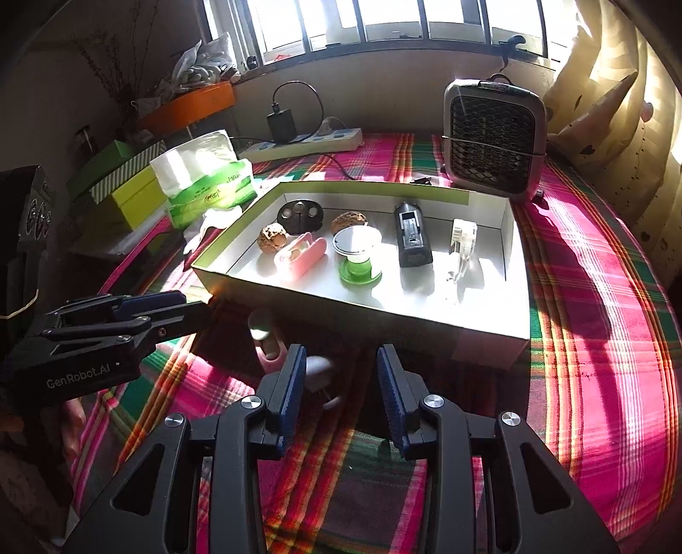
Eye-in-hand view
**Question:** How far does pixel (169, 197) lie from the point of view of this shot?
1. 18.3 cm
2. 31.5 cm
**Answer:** 2

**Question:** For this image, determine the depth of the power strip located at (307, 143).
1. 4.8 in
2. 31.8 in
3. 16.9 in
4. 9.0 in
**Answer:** 3

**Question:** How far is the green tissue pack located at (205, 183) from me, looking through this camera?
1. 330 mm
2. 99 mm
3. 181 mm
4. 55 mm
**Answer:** 1

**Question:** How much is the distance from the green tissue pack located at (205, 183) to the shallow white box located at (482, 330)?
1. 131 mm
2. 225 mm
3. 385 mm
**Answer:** 3

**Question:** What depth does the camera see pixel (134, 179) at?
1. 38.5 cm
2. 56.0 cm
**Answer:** 1

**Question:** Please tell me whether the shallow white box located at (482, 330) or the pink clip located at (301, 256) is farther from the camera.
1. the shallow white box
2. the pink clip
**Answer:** 2

